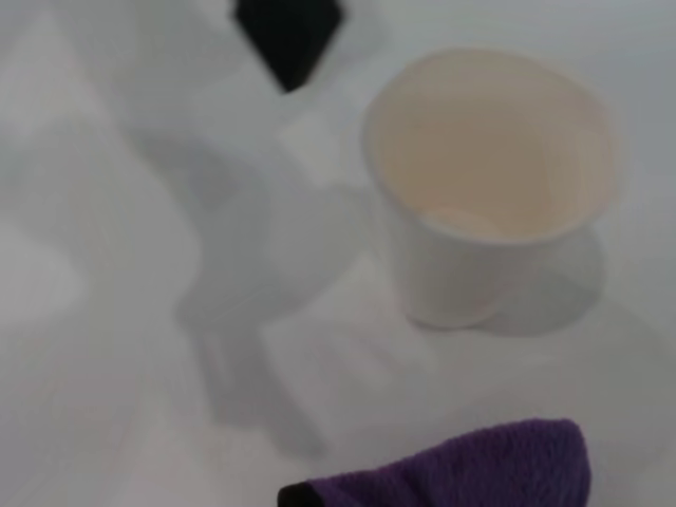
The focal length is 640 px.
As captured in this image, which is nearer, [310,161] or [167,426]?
[167,426]

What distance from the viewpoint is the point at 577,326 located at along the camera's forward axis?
25.4 centimetres

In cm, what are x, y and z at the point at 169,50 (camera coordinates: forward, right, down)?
(32.3, -8.8, -10.3)

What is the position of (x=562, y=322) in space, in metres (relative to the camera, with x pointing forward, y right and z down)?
(0.255, 0.086, 0.027)

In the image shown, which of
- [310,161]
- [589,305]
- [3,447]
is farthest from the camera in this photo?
[310,161]

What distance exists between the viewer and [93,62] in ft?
1.044

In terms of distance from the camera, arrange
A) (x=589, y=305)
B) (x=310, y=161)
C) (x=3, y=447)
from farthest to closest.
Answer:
(x=310, y=161)
(x=589, y=305)
(x=3, y=447)

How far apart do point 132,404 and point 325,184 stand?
0.121m

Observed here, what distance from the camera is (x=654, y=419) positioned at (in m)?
0.237

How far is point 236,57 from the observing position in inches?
12.65

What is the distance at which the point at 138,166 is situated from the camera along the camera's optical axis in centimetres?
28.9

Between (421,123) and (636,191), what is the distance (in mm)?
122

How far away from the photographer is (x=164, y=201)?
28.0 cm

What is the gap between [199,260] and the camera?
0.266 meters

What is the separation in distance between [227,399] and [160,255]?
0.070m

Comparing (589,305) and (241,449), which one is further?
(589,305)

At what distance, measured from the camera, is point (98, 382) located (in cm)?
24.1

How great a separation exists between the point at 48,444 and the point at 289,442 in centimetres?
8.6

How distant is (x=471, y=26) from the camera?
1.095ft

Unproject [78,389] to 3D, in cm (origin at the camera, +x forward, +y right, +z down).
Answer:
(24.0, -9.9, 5.0)

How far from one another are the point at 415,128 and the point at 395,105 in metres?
0.015

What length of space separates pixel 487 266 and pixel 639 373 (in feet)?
0.315

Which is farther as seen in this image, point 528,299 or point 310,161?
point 310,161
